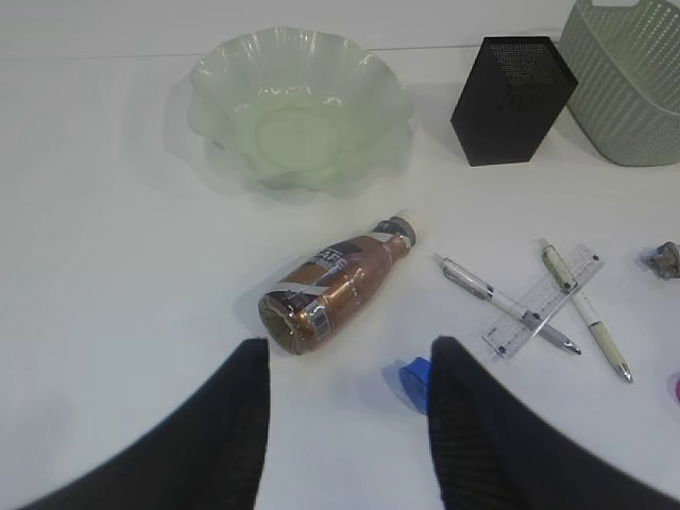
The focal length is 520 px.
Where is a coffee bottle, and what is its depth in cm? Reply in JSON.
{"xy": [337, 283], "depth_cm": 39.5}
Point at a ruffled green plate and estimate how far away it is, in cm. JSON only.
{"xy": [300, 106], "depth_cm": 57.3}
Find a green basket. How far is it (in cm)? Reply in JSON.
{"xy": [627, 80], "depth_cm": 53.6}
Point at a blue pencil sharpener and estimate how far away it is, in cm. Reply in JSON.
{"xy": [414, 380], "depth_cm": 39.2}
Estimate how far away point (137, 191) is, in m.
0.484
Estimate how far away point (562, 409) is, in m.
0.426
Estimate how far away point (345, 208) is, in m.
0.508
